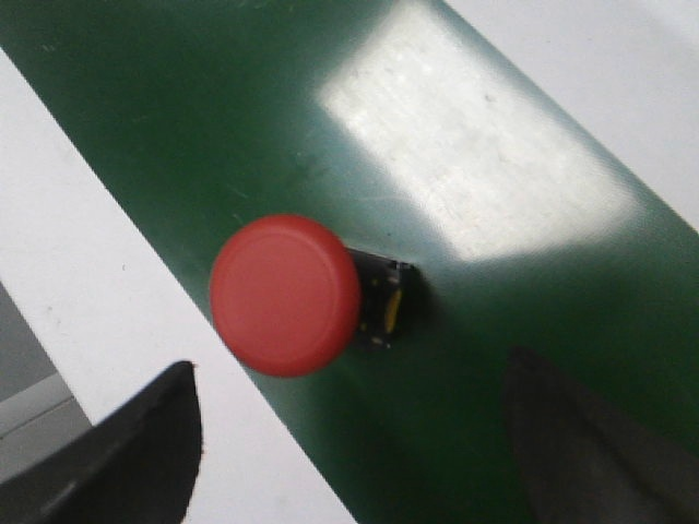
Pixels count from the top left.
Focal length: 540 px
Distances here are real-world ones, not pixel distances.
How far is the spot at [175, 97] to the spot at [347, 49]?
3.0 inches

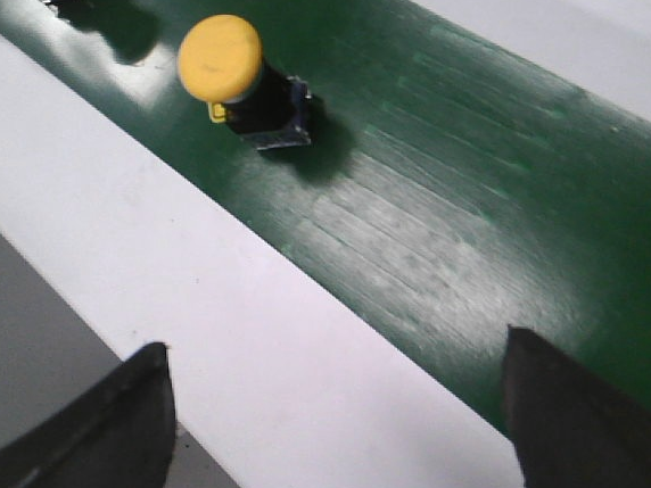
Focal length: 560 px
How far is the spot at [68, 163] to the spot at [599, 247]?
14.6 inches

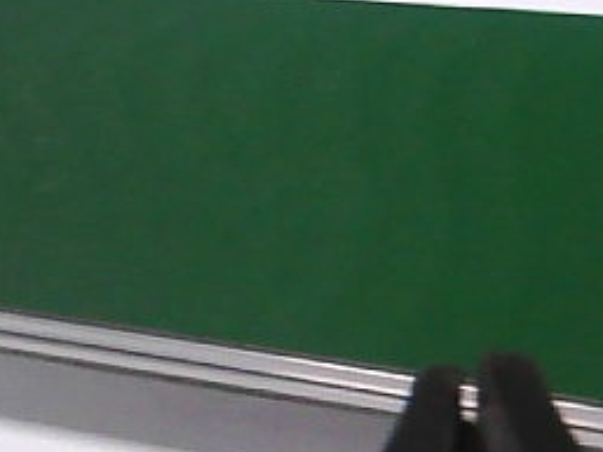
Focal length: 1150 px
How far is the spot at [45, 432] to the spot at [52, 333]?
2.9 inches

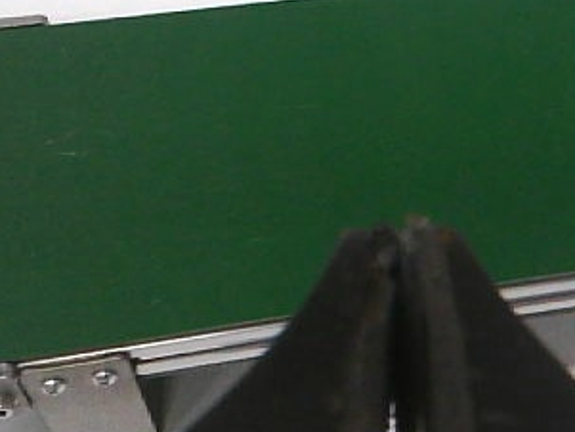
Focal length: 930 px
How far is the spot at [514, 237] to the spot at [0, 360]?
6.7 inches

